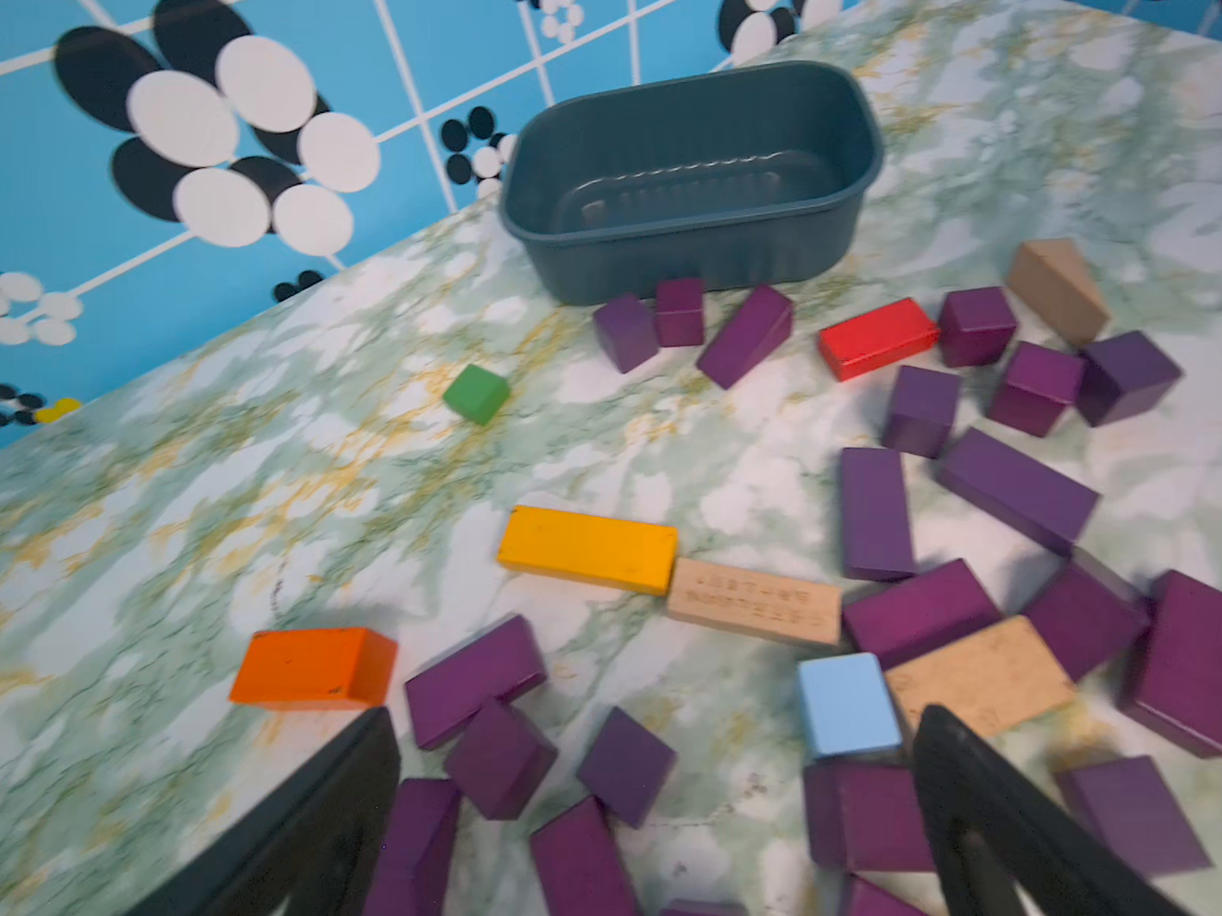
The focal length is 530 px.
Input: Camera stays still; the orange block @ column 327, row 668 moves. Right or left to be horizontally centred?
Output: Right.
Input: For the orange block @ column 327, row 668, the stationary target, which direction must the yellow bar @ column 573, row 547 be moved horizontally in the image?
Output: Left.
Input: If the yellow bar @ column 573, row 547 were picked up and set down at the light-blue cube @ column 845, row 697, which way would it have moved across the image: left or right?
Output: Right.
